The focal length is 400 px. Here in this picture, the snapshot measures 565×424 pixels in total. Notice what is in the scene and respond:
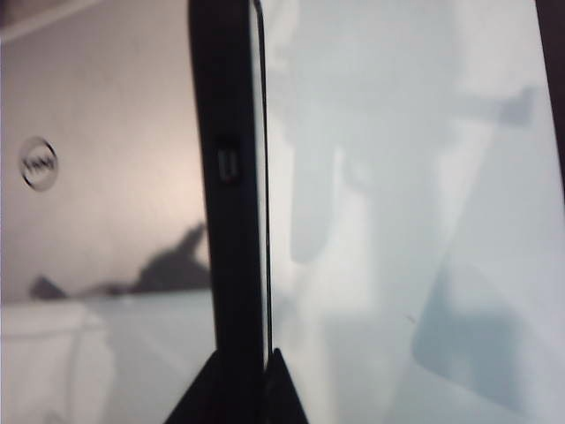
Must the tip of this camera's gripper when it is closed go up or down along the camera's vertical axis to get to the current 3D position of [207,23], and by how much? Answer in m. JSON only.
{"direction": "up", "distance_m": 0.069}

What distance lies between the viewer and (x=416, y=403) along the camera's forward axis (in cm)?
24.6

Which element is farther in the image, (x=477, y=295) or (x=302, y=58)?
(x=302, y=58)

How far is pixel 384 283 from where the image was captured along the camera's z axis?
251mm

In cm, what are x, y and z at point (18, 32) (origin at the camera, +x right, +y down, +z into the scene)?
(-22.7, -15.0, 33.7)

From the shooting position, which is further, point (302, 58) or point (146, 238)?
point (146, 238)

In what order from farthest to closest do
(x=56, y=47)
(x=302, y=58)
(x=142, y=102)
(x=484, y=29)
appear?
(x=56, y=47), (x=142, y=102), (x=302, y=58), (x=484, y=29)

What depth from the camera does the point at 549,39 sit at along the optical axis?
21.8 centimetres

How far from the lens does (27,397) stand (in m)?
0.361

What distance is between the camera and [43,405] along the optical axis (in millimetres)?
354

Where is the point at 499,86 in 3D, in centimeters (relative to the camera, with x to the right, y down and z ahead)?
(11.9, -7.0, 22.7)

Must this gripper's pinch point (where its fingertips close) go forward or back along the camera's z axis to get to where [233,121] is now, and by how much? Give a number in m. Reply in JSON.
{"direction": "back", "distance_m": 0.023}

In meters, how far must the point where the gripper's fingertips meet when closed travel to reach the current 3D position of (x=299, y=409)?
0.020

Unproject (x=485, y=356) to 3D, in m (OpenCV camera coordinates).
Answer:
(0.113, 0.083, 0.231)

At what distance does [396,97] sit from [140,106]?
0.179 meters

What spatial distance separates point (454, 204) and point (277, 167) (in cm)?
11.5

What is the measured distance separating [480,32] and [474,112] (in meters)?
0.046

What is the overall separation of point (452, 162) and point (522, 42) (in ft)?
0.241

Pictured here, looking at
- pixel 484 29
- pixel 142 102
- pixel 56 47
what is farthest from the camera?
pixel 56 47

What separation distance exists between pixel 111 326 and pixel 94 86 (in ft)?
0.621

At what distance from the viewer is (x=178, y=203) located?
0.281m

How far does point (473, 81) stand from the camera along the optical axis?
0.231 metres

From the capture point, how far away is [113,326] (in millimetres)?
326

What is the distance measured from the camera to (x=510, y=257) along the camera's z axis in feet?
0.740

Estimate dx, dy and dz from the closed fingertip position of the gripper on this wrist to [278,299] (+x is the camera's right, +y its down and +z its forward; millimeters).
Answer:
(3, 24, 180)

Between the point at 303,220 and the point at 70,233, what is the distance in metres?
0.187

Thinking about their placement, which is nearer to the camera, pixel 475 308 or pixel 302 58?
pixel 475 308
